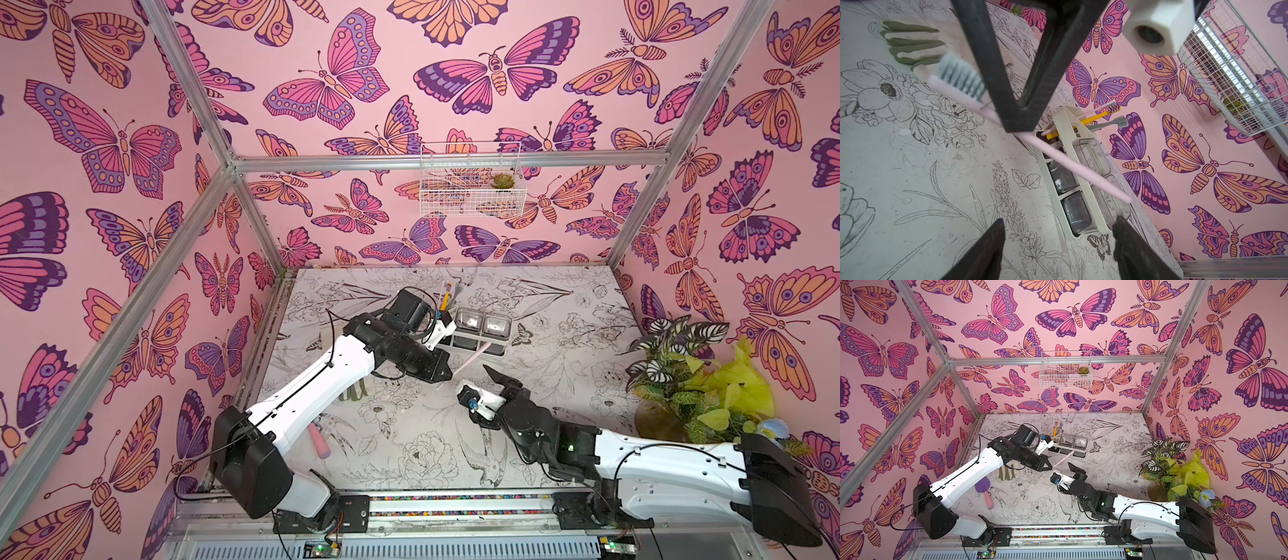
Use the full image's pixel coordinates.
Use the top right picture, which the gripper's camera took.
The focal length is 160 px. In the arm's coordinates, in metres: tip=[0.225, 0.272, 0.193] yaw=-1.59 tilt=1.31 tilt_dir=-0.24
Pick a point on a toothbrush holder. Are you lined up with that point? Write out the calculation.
Toothbrush holder: at (1068, 126)
Going straight down, the gripper lands at: (968, 262)
Error right in the picture ≈ 0.071 m
Error up in the picture ≈ 0.190 m
Picture right, in the arm's axes = (cos(yaw), sin(yaw)) = (cos(-1.59), sin(-1.59)) = (-0.019, -1.000)
Picture up, in the arm's axes = (-sin(yaw), cos(yaw)) = (1.000, -0.019)
Move = error right × picture right + error up × picture up = 0.071 × (-0.019, -1.000) + 0.190 × (1.000, -0.019) = (0.189, -0.075) m
Goal = tip + move = (0.225, 0.272) + (0.189, -0.075) = (0.414, 0.197) m
Length of the move = √(0.189² + (-0.075)²) = 0.203 m
Lined up (within 0.02 m)? 0.203 ≥ 0.02, so no
